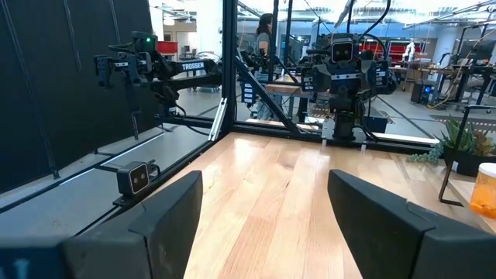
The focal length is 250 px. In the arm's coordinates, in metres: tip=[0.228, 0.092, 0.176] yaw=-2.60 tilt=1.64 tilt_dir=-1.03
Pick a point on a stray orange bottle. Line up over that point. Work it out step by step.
Stray orange bottle: pixel (483, 201)
Where the gripper would land: below the picture
Gap right in the picture ≈ 0.326 m
Gap up in the picture ≈ 0.215 m
Picture right, in the arm's axes = (cos(yaw), sin(yaw)) = (cos(-2.60), sin(-2.60)) = (-0.857, -0.516)
Picture up, in the arm's axes = (-sin(yaw), cos(yaw)) = (0.516, -0.857)
Move = gap right · picture right + gap up · picture up = 0.326 · (-0.857, -0.516) + 0.215 · (0.516, -0.857) = (-0.168, -0.352) m
New position = tip + move = (0.228, 0.092) + (-0.168, -0.352) = (0.060, -0.260) m
Length of the move = √((-0.168)² + (-0.352)²) = 0.390 m
Lined up to begin with (within 0.02 m)? 0.390 ≥ 0.02, so no
